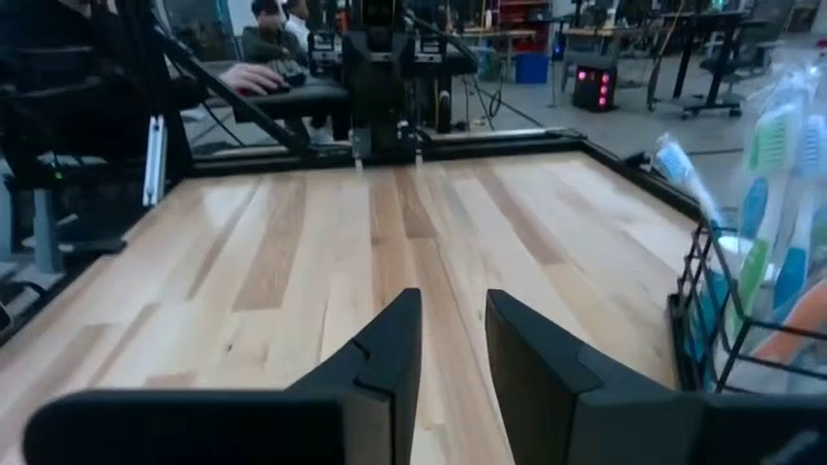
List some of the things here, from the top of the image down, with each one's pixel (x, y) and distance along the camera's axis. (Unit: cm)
- blue bin: [530, 69]; 609.2 cm
- black computer tower: [595, 88]; 477.1 cm
- toothbrush: [774, 140]; 21.4 cm
- toothbrush: [810, 165]; 20.1 cm
- black wire basket: [706, 358]; 27.9 cm

